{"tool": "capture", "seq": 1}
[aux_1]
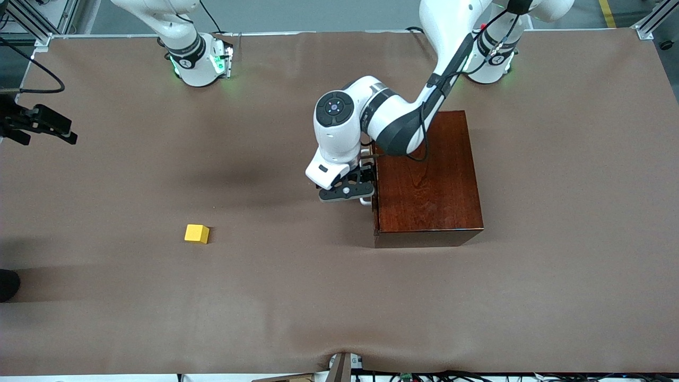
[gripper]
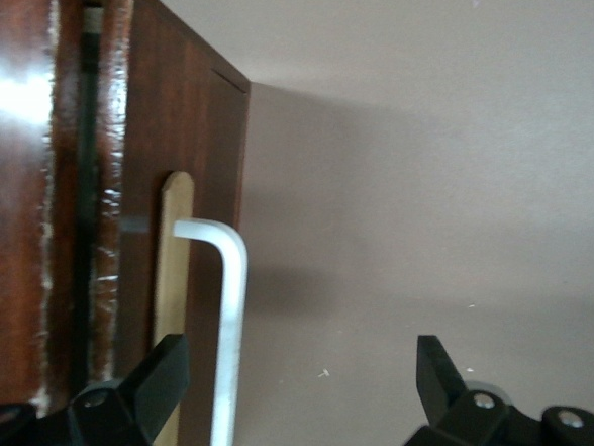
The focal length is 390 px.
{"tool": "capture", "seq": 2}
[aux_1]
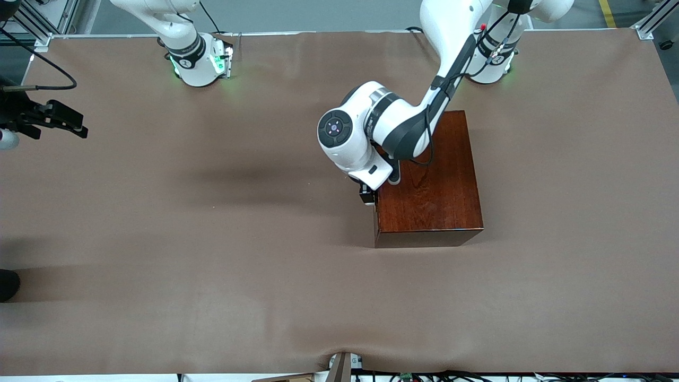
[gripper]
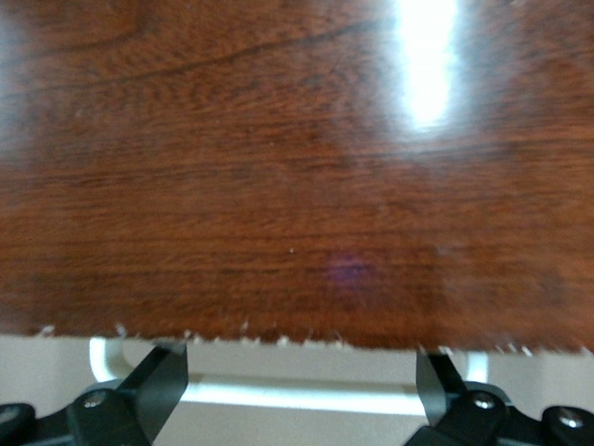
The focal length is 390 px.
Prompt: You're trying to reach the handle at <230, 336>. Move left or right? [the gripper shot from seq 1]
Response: Left

